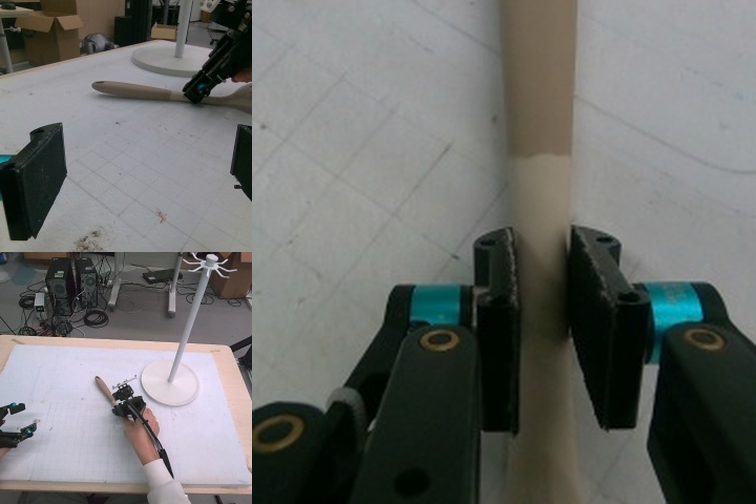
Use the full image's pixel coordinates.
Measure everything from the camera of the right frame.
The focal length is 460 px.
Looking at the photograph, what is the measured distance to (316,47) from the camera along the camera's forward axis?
13.2 centimetres

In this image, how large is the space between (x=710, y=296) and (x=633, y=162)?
5.3 centimetres

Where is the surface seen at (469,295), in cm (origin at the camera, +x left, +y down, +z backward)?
(0.6, 0.8, -8.0)

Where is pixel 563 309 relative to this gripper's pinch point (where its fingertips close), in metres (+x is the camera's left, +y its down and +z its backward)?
(-0.005, 0.005, 0.021)

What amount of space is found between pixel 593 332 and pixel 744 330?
53 millimetres

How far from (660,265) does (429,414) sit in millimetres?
79

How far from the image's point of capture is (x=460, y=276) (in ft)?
0.371

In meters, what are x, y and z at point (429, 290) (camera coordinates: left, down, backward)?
(0.013, 0.007, -0.081)

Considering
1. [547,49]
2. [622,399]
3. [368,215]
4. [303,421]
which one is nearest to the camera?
[303,421]

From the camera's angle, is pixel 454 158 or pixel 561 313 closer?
pixel 561 313

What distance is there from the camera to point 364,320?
11.1cm

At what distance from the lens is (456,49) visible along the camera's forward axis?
0.131 meters

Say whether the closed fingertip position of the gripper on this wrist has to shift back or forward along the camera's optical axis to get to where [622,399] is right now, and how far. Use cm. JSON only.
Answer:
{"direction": "back", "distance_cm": 3.8}

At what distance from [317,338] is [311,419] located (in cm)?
5.9

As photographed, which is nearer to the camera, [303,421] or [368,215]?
[303,421]

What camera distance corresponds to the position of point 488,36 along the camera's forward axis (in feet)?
0.432

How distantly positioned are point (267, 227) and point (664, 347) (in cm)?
10.1

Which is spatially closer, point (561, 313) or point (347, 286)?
point (561, 313)

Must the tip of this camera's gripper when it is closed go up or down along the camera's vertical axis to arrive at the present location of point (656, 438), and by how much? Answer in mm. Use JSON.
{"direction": "down", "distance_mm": 23}

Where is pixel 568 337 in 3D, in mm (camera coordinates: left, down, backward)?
(-13, 17, -92)

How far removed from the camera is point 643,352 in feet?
0.236

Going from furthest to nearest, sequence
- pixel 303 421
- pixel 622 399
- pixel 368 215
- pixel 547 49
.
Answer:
pixel 368 215 > pixel 547 49 > pixel 622 399 > pixel 303 421

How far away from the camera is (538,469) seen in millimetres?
87

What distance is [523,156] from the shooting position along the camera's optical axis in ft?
0.309

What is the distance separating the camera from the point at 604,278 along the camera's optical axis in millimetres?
76

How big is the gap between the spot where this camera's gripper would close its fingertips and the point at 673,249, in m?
0.036

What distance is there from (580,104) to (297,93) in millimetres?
80
